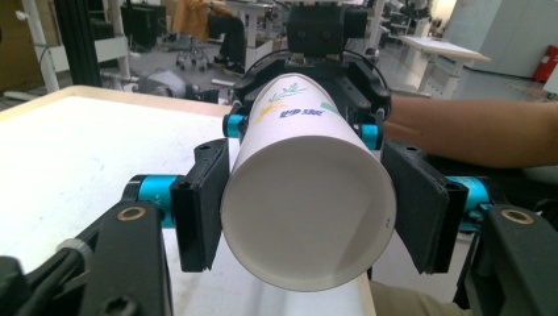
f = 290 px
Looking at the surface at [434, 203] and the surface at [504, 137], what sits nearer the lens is the surface at [434, 203].
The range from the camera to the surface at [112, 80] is 233 cm.
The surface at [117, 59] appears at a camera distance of 248 cm.
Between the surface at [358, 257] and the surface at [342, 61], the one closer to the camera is the surface at [358, 257].
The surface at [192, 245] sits 8 cm from the camera.
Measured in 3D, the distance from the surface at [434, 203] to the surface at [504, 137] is 31 cm.
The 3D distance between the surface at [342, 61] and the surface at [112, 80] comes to 260 cm.
